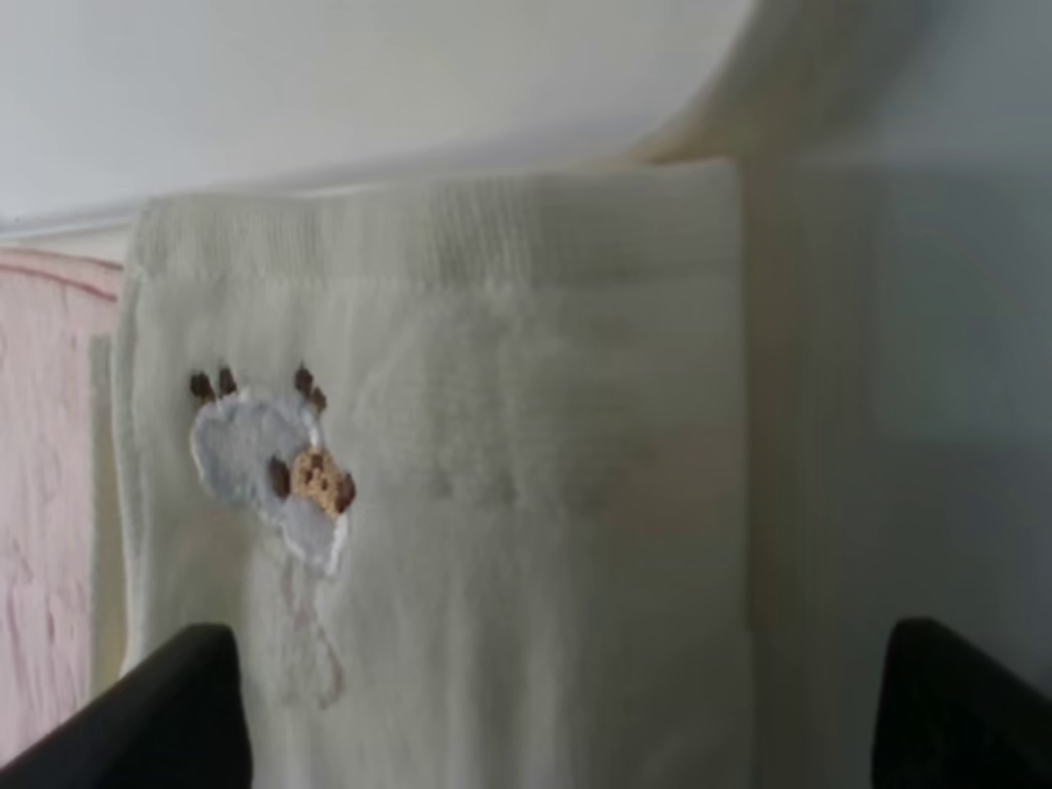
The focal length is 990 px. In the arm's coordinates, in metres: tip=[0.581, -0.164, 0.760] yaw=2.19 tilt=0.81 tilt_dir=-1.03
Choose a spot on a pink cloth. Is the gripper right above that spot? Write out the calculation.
Pink cloth: pixel (56, 299)
Spot straight below the gripper: (765, 540)
Gap right in the picture ≈ -0.275 m
Gap up in the picture ≈ -0.009 m (as if seen from straight overhead; perspective puts the point's pixel above the landing spot)
Picture right, in the arm's axes = (cos(yaw), sin(yaw)) = (cos(2.19), sin(2.19)) = (-0.580, 0.814)
Picture up, in the arm's axes = (-sin(yaw), cos(yaw)) = (-0.814, -0.580)
Move = gap right × picture right + gap up × picture up = -0.275 × (-0.580, 0.814) + (-0.009) × (-0.814, -0.580) = (0.167, -0.219) m
New position = tip + move = (0.581, -0.164) + (0.167, -0.219) = (0.748, -0.383) m
Distance to move = √(0.167² + (-0.219)²) = 0.275 m
Lined up (within 0.02 m)? 0.275 ≥ 0.02, so no
